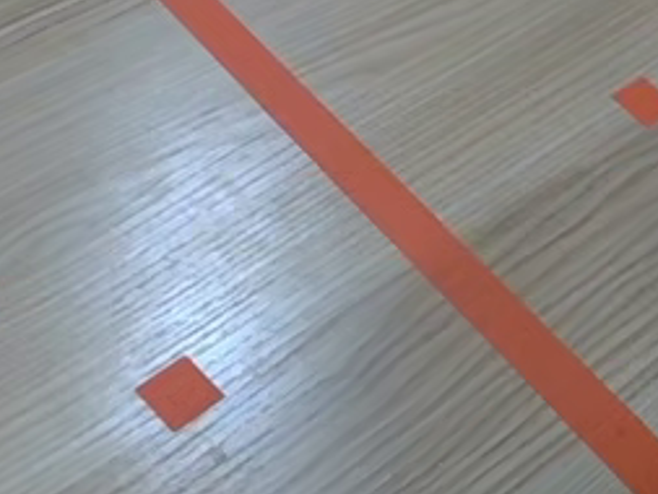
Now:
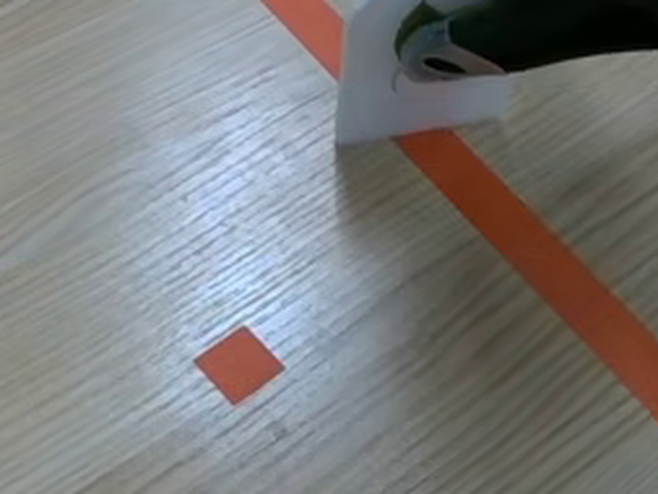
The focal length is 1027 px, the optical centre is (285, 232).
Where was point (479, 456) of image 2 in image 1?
[413, 478]
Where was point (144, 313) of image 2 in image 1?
[87, 344]
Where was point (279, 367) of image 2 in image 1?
[219, 395]
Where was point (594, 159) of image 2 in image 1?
[523, 195]
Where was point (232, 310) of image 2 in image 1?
[174, 341]
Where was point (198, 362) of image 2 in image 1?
[140, 391]
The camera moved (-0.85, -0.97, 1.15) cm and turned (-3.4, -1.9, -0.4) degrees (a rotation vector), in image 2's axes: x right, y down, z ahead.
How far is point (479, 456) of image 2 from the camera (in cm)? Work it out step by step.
In image 1: (413, 478)
Lens distortion: small
Without the rotation = (413, 478) rotated by (3.4, 1.9, 0.4) degrees = (444, 416)
Shift in y = 416 - 456 = -40 px
Pixels from centre = 416 - 232 = 184 px
Depth = (focal length · move down - pixels from centre · move ahead) / shift = (1027 · (-0.97) - 184 · 1.15) / (-40) = (-996.19 - 211.6) / (-40) = -1207.79 / (-40) = 30.2 cm
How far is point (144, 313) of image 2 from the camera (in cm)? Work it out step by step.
In image 1: (87, 344)
Lens distortion: small
Without the rotation = (87, 344) rotated by (3.4, 1.9, 0.4) degrees = (122, 281)
Shift in y = 281 - 313 = -32 px
Pixels from centre = 281 - 232 = 49 px
Depth = (focal length · move down - pixels from centre · move ahead) / shift = (1027 · (-0.97) - 49 · 1.15) / (-32) = (-996.19 - 56.35) / (-32) = -1052.54 / (-32) = 32.9 cm
